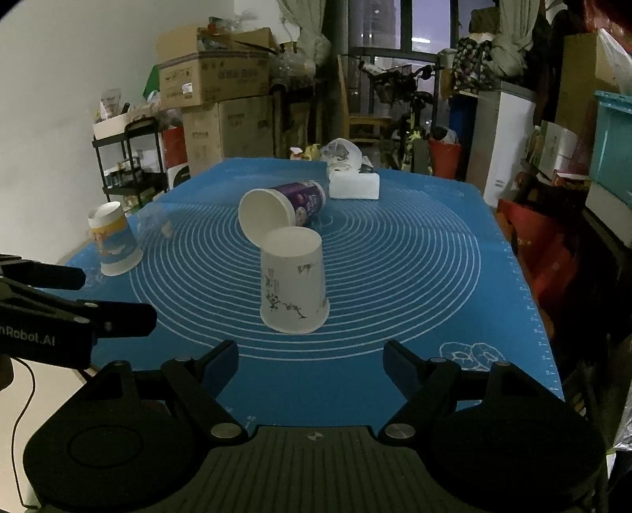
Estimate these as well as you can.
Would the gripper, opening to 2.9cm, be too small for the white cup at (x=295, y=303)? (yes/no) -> Yes
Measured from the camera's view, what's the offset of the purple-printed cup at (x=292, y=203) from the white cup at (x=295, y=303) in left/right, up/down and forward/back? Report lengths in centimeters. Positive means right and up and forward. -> -1.2, 11.1, 10.9
